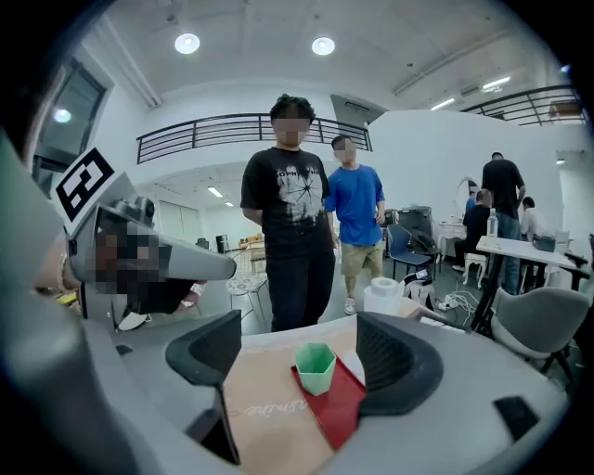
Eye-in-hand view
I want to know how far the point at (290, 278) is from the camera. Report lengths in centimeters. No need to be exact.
Around 61 centimeters
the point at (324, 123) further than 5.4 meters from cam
No
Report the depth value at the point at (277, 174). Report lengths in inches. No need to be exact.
Around 23 inches
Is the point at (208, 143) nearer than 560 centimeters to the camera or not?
Yes
